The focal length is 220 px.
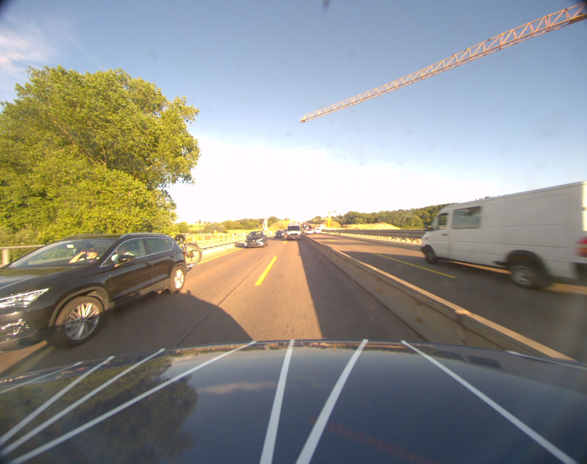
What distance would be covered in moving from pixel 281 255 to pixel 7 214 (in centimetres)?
5835

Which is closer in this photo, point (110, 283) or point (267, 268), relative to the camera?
point (110, 283)

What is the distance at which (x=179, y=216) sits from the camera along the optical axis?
3414 cm

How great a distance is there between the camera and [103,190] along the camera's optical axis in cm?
2267

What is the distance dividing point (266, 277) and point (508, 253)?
267 inches

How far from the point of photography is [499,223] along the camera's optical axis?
5.98 metres

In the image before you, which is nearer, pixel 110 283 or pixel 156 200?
pixel 110 283

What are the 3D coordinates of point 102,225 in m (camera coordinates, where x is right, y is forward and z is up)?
(-19.39, 21.83, 0.69)

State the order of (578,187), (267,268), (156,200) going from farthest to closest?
(156,200)
(267,268)
(578,187)

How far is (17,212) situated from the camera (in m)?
41.2

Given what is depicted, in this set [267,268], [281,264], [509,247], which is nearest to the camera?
[509,247]

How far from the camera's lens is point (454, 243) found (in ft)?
23.4

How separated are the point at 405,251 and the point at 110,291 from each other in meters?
13.9

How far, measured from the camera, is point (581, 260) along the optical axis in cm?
398

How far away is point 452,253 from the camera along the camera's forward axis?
7463 mm

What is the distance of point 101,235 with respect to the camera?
23621mm

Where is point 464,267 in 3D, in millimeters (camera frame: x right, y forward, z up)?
(5323, 6759, -1097)

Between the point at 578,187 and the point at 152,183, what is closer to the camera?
the point at 578,187

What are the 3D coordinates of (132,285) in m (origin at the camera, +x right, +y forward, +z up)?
(-3.00, 4.02, -0.99)

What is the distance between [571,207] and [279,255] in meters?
11.8

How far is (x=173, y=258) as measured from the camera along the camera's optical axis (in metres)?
5.73

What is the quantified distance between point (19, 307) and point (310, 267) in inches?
306

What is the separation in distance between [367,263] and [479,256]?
415 cm
